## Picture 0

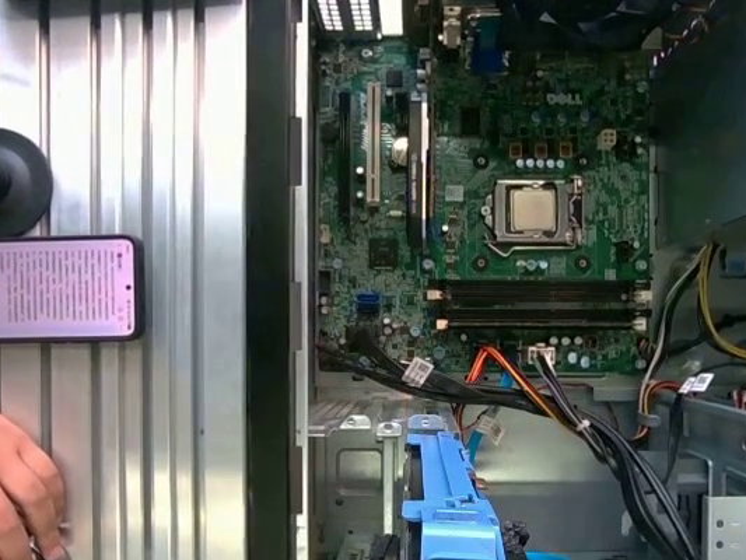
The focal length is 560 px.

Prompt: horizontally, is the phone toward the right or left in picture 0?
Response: left

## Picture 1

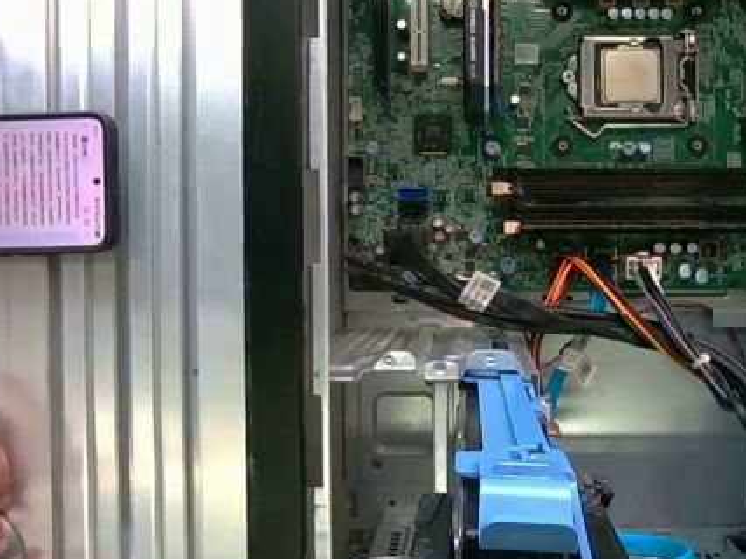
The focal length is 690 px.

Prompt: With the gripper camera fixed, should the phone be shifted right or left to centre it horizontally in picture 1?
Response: right

